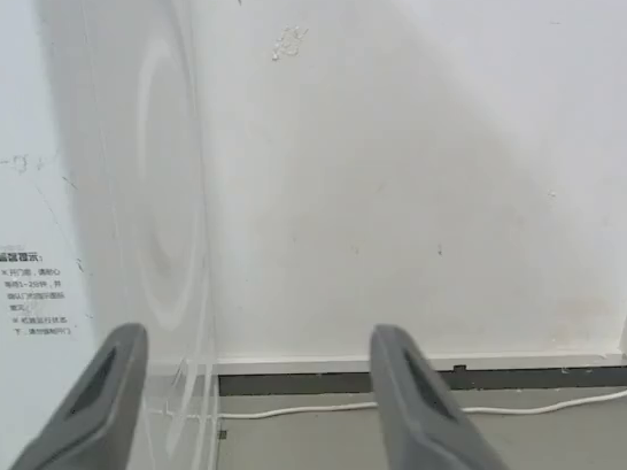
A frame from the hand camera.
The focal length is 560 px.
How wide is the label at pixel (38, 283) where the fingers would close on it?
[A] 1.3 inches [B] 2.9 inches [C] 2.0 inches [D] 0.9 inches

[A]

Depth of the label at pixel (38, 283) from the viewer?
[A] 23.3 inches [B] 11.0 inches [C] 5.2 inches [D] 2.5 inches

[B]

